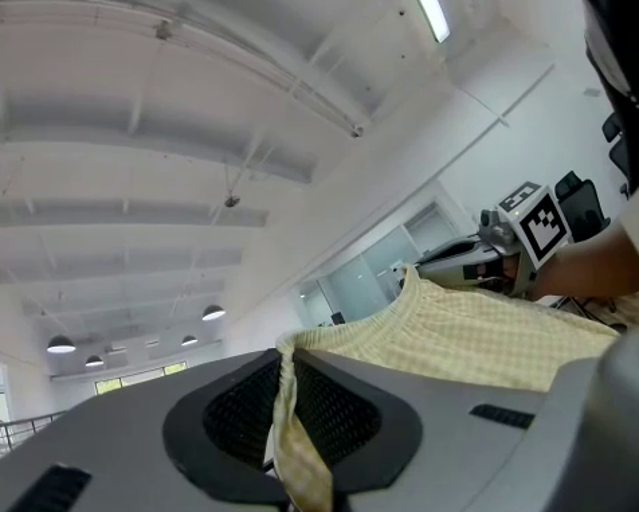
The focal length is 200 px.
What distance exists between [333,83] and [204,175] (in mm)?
2180

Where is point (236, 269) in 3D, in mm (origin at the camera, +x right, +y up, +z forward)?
(-2319, -396, 5403)

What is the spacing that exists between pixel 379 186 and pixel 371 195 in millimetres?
188

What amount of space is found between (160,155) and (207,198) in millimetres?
1281

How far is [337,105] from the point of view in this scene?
2.256m

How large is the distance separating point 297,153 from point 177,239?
2.854 meters

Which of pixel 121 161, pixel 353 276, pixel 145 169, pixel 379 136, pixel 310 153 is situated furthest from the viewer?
pixel 353 276

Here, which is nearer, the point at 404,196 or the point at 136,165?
the point at 136,165

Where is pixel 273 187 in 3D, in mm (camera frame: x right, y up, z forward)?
(-845, 1291, 3598)

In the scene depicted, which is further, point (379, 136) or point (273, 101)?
point (379, 136)

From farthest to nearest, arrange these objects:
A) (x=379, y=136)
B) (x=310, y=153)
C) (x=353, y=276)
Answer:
(x=353, y=276) > (x=310, y=153) > (x=379, y=136)

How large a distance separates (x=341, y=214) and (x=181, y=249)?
338.9cm

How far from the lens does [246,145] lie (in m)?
2.482

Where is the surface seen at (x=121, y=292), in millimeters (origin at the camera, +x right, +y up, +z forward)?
(-4562, -917, 3366)

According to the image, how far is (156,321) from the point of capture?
4.984 meters

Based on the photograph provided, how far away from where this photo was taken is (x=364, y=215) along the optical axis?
3.183 m

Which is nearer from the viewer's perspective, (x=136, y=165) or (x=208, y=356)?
(x=136, y=165)

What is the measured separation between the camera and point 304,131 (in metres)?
2.706

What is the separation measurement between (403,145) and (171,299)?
6.214m

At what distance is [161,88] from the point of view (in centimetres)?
125.7

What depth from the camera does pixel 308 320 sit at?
4.693 meters

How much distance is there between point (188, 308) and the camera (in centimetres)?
544.2

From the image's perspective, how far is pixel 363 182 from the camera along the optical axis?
3.101 meters
